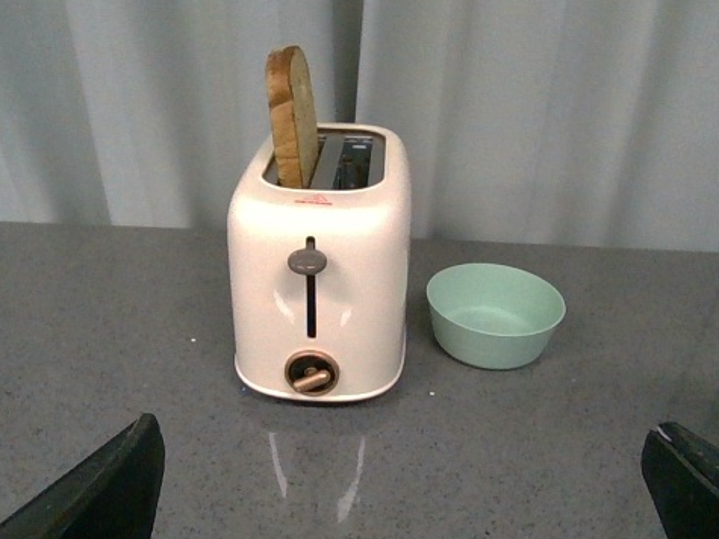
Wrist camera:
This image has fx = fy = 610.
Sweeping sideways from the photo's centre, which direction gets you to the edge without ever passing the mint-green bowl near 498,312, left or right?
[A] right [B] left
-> B
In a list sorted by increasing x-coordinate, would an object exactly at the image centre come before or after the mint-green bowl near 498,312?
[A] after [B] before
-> B
